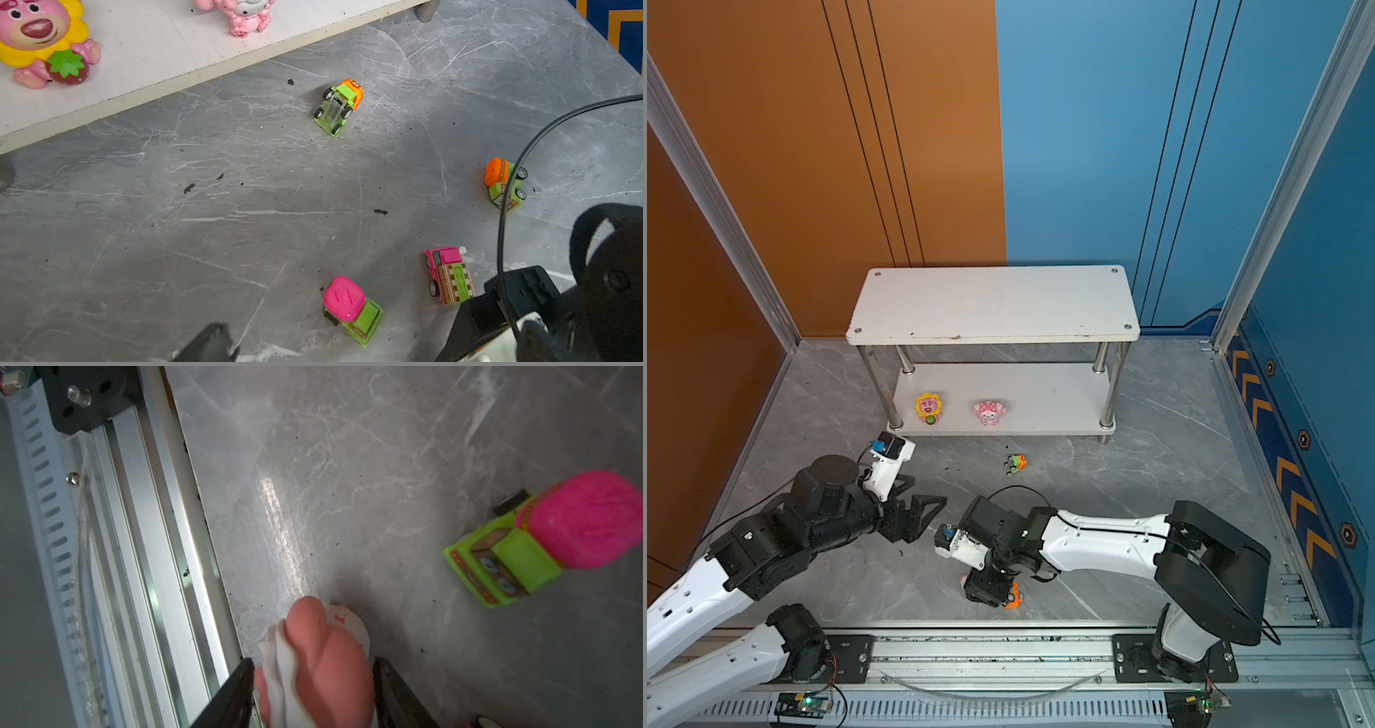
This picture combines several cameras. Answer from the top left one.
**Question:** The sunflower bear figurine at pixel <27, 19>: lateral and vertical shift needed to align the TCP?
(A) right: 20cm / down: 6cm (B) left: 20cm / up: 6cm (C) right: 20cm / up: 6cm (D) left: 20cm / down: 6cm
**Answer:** B

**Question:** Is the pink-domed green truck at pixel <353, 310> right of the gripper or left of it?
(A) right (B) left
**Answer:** B

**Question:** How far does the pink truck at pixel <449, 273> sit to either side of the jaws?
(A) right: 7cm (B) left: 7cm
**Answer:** A

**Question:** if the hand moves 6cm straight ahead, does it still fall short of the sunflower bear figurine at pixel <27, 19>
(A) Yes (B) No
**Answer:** A

